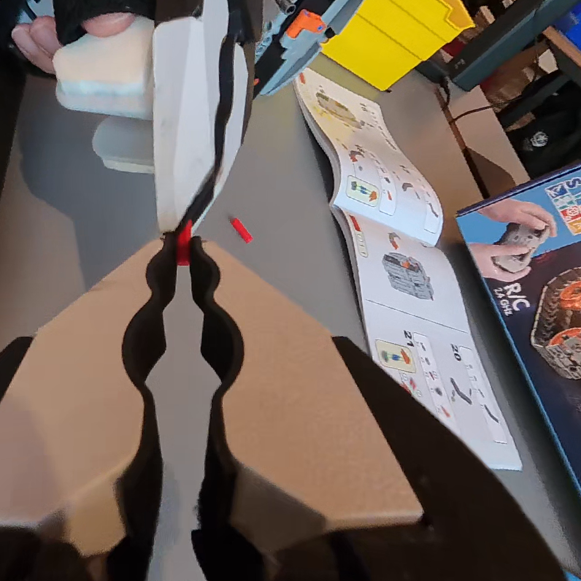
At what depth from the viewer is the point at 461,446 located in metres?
0.081

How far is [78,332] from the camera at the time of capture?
9.0 cm

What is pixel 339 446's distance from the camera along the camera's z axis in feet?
0.252

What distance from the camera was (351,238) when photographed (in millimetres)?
367

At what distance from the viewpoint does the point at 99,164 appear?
253 millimetres

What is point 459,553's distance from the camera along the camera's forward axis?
0.066 m

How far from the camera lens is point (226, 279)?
112 mm

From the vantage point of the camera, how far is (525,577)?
0.065m

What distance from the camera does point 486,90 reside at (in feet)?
10.747
